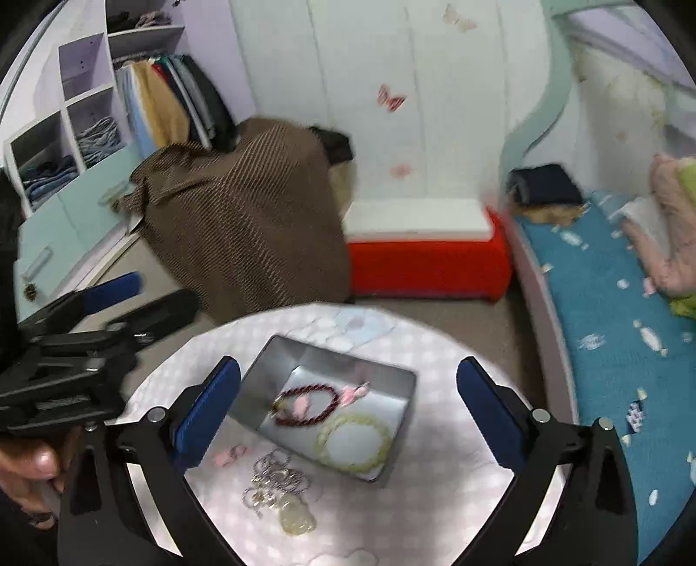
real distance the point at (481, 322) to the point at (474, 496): 104.4 cm
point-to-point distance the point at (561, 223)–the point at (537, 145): 38.3 cm
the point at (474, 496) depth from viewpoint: 15.6 cm
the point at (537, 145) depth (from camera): 85.8 cm
